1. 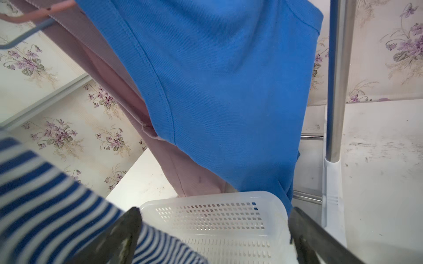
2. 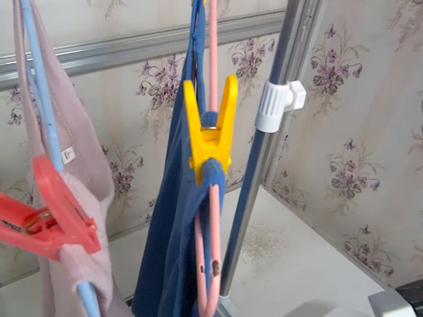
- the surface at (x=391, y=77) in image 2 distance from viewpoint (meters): 0.704
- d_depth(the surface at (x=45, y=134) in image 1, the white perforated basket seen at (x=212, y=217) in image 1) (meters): 0.225
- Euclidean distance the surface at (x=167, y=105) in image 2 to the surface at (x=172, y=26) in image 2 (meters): 0.141
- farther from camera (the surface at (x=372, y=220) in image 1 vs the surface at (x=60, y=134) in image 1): surface at (x=60, y=134) in image 1
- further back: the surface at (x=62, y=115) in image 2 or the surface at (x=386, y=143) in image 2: surface at (x=386, y=143) in image 2
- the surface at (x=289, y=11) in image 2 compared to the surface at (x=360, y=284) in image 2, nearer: surface at (x=289, y=11) in image 2
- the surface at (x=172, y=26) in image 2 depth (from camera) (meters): 0.605
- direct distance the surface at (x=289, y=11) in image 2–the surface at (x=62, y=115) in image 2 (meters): 0.227
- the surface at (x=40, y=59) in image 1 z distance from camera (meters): 0.540
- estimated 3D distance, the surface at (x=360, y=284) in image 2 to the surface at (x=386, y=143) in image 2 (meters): 0.273
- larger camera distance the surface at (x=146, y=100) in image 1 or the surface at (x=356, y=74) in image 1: surface at (x=356, y=74) in image 1
